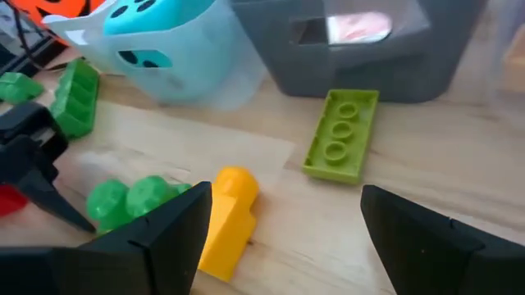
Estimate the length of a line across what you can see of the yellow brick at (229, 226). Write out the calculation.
Actual size ~ 6.1 cm
Opposite edges: (221, 280), (240, 167)
Size in the image = sqrt((240 - 221)**2 + (280 - 167)**2) = 115 px
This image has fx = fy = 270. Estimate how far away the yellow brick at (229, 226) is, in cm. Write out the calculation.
Distance = focal length * actual size / size in the image = 270 * 6.1 / 115 = 14.3 cm
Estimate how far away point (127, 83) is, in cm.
32.9
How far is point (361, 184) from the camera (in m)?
0.155
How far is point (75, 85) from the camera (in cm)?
30.8
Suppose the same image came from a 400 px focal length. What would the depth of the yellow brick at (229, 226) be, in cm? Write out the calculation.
Distance = focal length * actual size / size in the image = 400 * 6.1 / 115 = 21.2 cm
